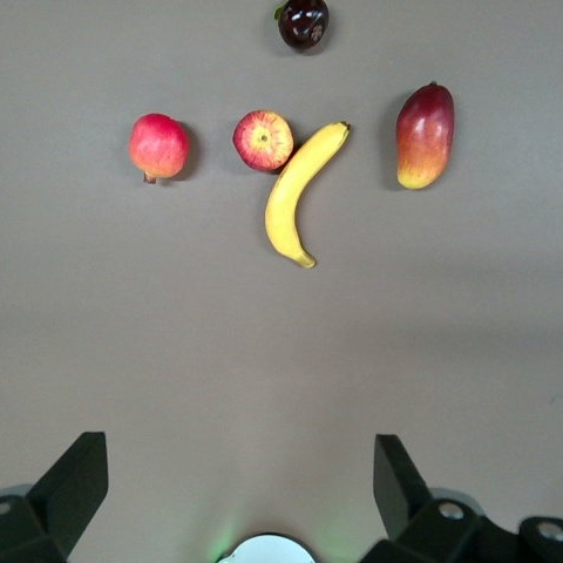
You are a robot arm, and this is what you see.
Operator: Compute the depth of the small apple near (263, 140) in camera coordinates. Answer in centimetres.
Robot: around 54.6 centimetres
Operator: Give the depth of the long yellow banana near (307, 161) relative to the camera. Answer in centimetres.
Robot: around 56.8 centimetres
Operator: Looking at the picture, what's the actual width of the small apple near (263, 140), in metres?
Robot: around 0.069 metres
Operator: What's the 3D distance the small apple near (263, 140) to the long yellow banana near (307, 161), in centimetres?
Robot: around 6.3 centimetres
